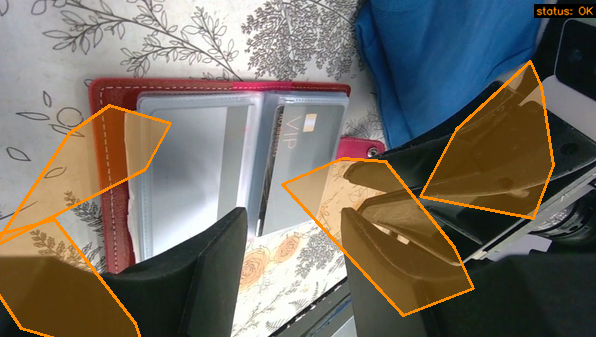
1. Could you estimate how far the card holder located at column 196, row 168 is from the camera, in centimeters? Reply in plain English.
Around 14.1 centimetres.
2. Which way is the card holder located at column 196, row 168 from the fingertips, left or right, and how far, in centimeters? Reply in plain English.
Around 4.6 centimetres to the left.
